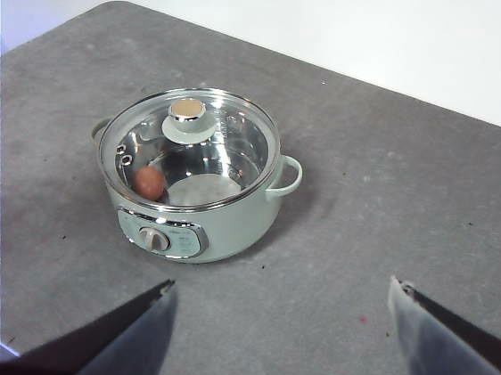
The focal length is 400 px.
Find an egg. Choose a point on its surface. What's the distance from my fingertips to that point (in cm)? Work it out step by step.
Where the fingertips would meet: at (292, 290), depth: about 13.4 cm
Egg: at (150, 183), depth: about 56.6 cm
Forward = object depth - fingertip depth = 56.6 - 13.4 = 43.2 cm
Right of the fingertips: about -20.0 cm
Down from the fingertips: about -6.7 cm
Straight-line distance = sqrt(forward^2 + right^2 + down^2) = sqrt(43.2^2 + (-20.0)^2 + (-6.7)^2) = 48.1 cm
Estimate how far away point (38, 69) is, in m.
0.823
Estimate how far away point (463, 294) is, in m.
0.574
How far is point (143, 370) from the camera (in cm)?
10.3
